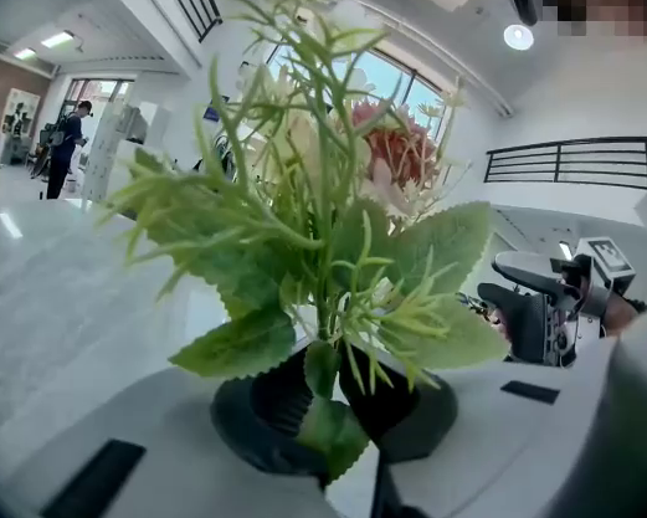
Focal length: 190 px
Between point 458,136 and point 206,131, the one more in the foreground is point 206,131.
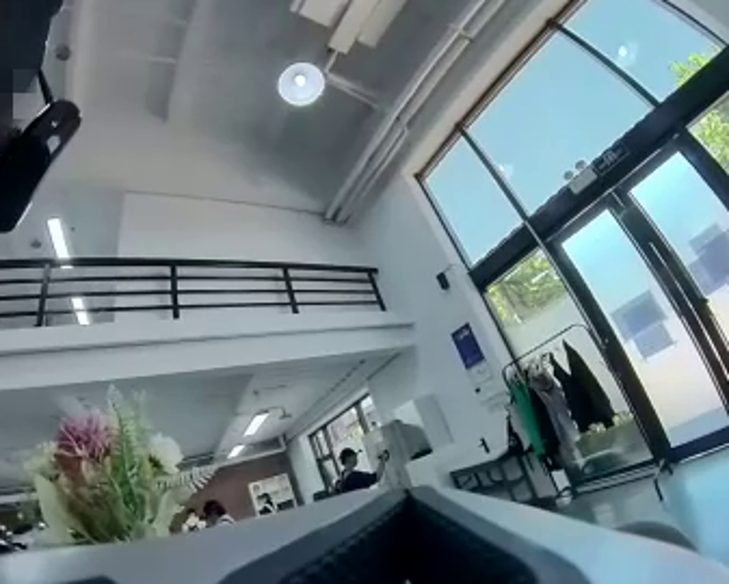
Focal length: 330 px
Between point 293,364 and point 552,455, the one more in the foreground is point 552,455.
